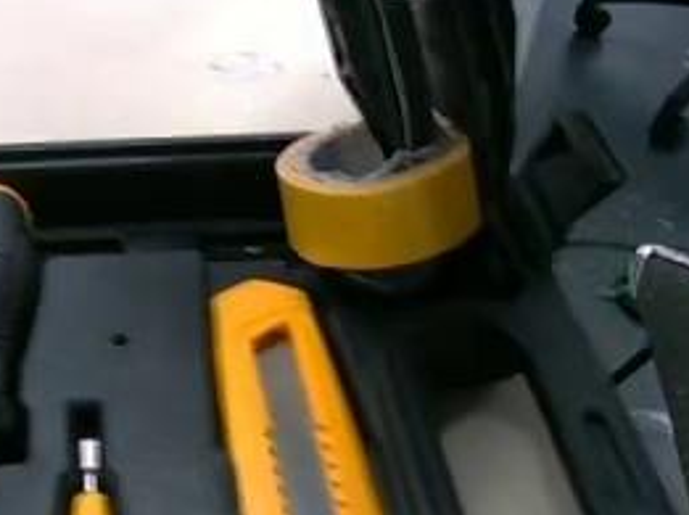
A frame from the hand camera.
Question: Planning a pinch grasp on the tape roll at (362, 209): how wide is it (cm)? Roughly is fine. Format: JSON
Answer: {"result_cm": 4}

